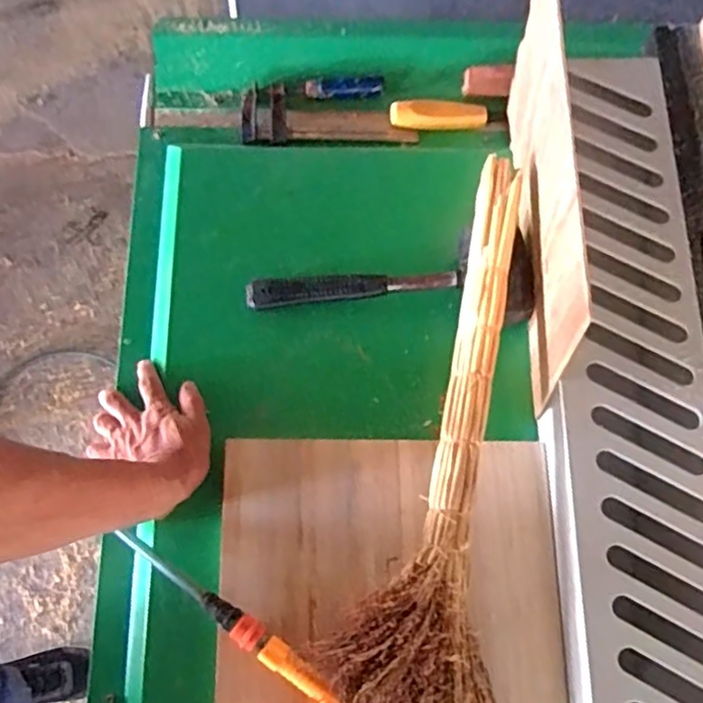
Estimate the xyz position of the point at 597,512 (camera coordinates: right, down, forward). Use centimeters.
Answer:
(20.3, 13.6, 55.1)

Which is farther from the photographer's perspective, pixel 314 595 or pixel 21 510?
pixel 314 595

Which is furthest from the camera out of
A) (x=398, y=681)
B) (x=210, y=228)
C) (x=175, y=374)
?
(x=210, y=228)

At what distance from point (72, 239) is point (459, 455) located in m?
1.313

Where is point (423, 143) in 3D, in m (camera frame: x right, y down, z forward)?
(0.082, -0.239, 0.844)

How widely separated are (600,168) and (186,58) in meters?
0.502

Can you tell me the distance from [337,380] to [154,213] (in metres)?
0.295

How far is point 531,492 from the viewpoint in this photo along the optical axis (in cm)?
64.2

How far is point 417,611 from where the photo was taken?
1.793ft

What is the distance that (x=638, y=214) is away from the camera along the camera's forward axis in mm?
668

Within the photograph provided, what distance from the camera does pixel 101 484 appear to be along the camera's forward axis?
0.499m

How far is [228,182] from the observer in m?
0.809

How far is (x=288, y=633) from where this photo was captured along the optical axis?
569 millimetres

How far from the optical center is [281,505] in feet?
2.023

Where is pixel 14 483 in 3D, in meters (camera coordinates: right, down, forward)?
(-0.223, 0.088, 0.417)

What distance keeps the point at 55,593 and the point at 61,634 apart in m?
0.085

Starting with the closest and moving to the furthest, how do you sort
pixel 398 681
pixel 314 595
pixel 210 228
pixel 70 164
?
pixel 398 681 < pixel 314 595 < pixel 210 228 < pixel 70 164

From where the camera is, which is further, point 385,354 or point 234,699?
point 385,354

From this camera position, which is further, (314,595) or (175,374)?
(175,374)

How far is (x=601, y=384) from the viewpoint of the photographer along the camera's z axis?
0.600 meters

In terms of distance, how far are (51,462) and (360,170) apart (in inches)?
20.39

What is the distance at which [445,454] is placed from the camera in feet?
1.970

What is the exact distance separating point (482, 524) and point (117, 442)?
36.2 cm
